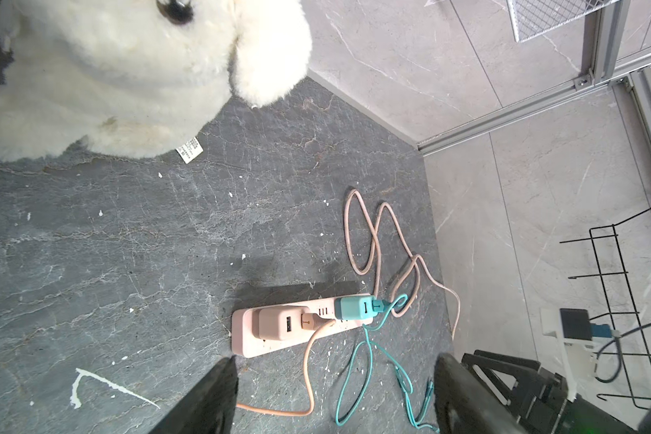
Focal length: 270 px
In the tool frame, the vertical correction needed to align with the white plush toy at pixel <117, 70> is 90mm up.
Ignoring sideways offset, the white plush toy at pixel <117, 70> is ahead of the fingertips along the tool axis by 68mm.
